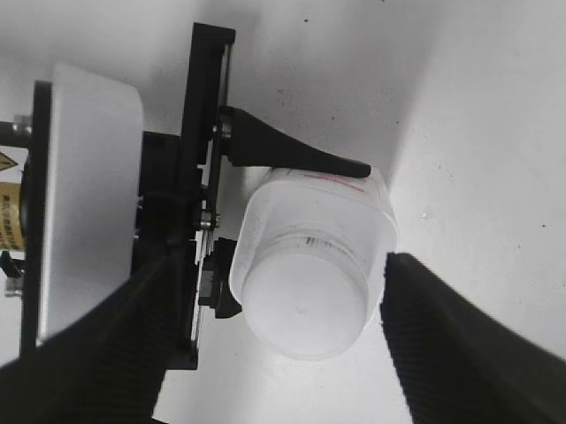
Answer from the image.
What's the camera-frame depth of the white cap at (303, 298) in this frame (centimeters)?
Approximately 13.1 centimeters

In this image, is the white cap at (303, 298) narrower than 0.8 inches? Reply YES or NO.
NO

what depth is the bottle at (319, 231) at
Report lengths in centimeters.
Approximately 14.0 centimeters

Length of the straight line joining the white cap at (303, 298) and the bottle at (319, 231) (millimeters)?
Approximately 22 millimeters

